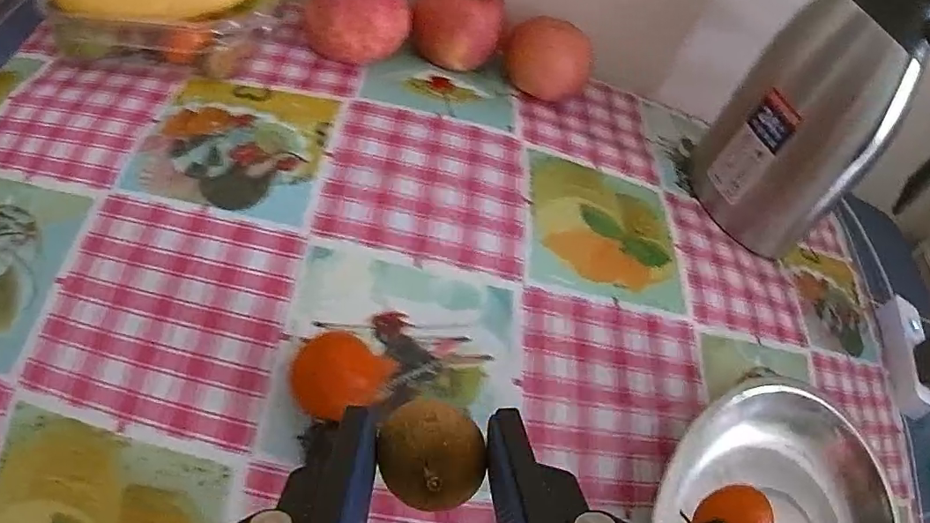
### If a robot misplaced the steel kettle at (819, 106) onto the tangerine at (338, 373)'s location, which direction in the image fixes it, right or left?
right

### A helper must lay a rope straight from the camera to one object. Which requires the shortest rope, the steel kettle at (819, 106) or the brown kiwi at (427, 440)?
the brown kiwi

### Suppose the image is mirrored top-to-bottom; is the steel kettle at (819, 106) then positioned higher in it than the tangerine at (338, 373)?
no

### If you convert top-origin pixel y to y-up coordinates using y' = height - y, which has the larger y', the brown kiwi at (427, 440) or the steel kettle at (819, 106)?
the steel kettle

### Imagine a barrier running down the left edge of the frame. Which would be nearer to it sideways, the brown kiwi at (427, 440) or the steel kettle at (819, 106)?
the brown kiwi

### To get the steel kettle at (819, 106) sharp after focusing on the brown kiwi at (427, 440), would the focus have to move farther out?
yes

